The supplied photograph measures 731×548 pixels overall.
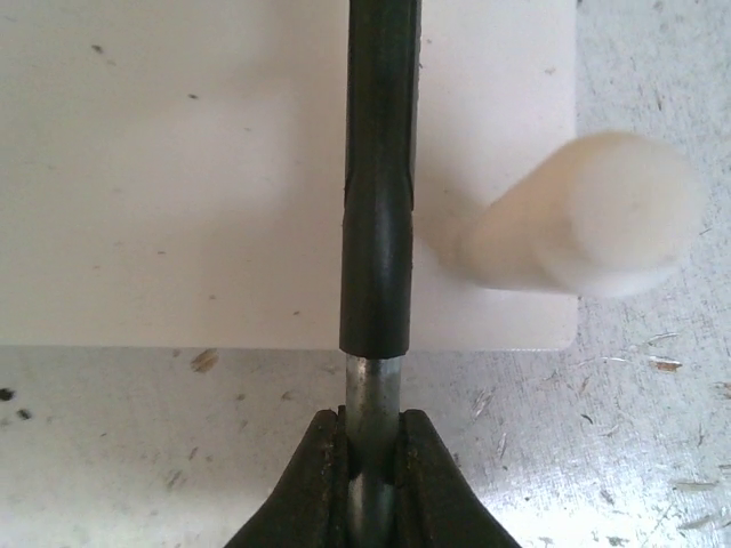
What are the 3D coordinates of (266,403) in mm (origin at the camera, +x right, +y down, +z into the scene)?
(-26, 30, 108)

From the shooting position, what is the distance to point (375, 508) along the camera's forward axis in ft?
0.26

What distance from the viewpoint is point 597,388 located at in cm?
10.4

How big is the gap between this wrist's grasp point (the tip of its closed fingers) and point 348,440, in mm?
16

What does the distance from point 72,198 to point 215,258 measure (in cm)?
3.6

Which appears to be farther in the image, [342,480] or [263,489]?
[263,489]

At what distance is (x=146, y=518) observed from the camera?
110 mm

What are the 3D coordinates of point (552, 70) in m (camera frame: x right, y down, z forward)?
(0.042, -0.050, 0.105)

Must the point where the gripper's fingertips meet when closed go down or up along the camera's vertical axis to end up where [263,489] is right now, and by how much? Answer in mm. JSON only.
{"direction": "down", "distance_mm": 18}

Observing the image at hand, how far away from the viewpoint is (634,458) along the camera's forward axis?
104 mm

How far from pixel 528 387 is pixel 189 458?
0.08m

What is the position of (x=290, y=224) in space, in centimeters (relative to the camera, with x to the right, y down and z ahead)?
(-1.8, -1.2, 9.8)

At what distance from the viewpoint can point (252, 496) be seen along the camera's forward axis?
10.8 cm

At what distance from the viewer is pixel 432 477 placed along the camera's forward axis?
0.213 feet

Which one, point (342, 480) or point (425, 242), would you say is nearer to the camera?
point (342, 480)

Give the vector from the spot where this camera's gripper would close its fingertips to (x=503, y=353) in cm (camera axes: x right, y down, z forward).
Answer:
(3.0, -1.6, 1.0)

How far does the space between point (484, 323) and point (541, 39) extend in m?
0.07

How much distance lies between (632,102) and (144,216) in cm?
11.6

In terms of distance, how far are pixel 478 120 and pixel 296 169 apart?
4.5cm

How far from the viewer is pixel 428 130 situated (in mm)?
105

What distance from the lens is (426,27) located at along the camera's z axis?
4.01 inches

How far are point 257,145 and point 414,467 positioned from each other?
0.07 m

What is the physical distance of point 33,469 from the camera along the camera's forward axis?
0.11m

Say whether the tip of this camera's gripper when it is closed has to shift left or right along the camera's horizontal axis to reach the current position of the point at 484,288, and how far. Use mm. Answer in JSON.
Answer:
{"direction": "right", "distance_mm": 25}
